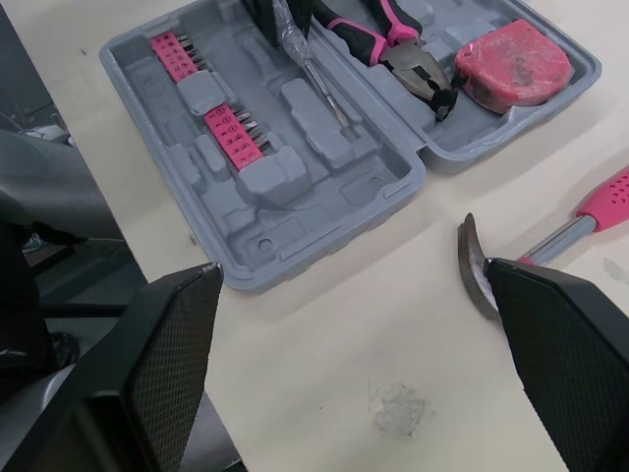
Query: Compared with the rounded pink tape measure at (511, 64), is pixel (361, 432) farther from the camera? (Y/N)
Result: N
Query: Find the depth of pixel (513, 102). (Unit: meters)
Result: around 0.219 meters
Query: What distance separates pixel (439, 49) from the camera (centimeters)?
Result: around 24.5 centimeters
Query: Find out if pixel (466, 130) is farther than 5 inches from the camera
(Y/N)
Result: Y
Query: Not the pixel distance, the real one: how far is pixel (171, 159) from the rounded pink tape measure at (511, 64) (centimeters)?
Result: around 20.2 centimeters
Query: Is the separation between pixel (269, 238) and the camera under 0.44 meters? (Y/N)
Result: Y
